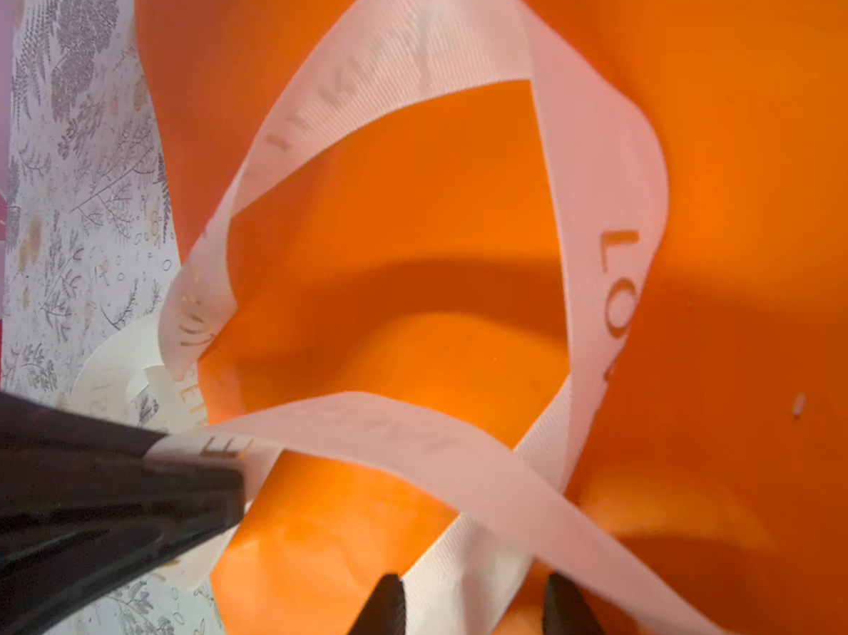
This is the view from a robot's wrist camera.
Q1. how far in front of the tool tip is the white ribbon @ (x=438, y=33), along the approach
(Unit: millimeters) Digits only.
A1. 49

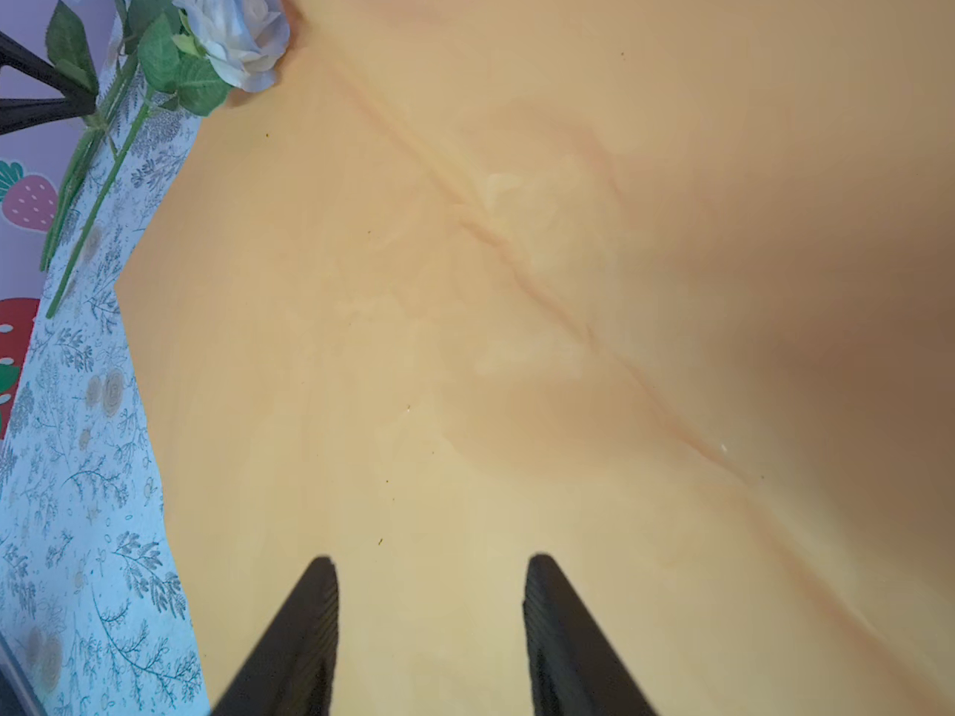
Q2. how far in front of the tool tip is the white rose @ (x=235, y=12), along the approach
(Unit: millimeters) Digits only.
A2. 322

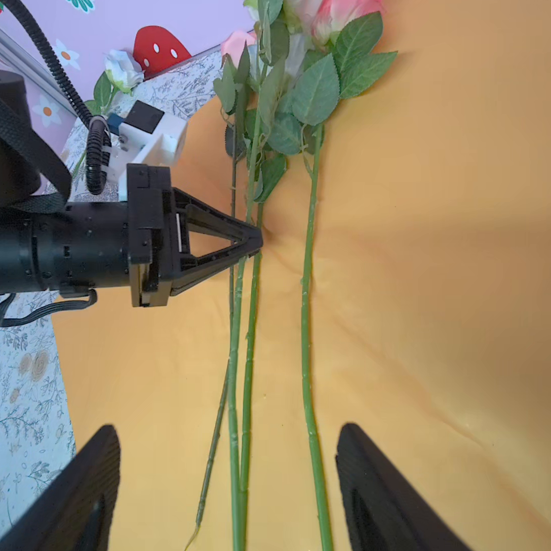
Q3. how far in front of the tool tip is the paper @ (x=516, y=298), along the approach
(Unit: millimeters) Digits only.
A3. 104

